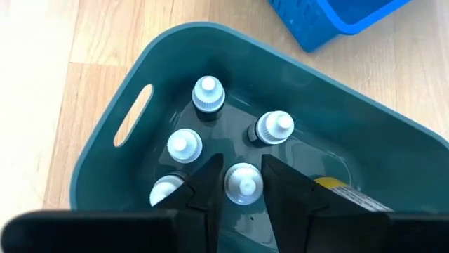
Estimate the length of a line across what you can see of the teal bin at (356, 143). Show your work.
Real size ≈ 13.0 cm
Edge pixels: (102, 116), (406, 118)
Size in pixels = √((406 - 102)² + (118 - 116)²) = 304 px
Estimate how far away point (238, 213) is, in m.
0.145
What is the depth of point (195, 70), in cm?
13.0
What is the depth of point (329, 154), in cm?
15.2
